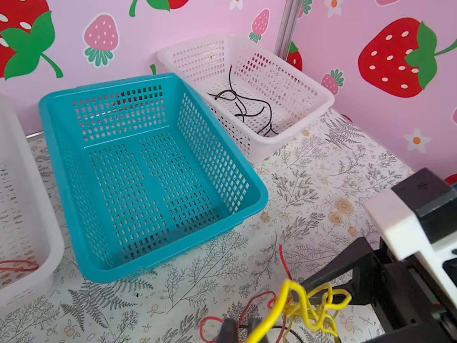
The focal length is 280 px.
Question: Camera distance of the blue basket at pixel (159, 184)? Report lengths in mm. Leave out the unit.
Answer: 526

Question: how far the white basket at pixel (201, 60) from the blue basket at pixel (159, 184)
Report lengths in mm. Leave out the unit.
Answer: 351

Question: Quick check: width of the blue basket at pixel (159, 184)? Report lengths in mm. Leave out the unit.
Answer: 260

